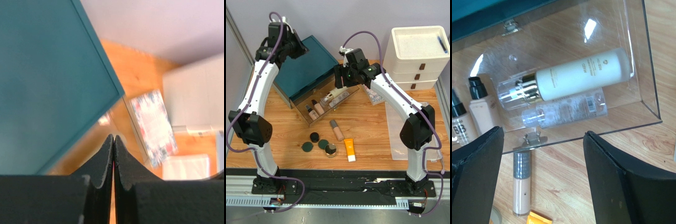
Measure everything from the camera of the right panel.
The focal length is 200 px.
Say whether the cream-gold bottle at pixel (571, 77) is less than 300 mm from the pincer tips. Yes.
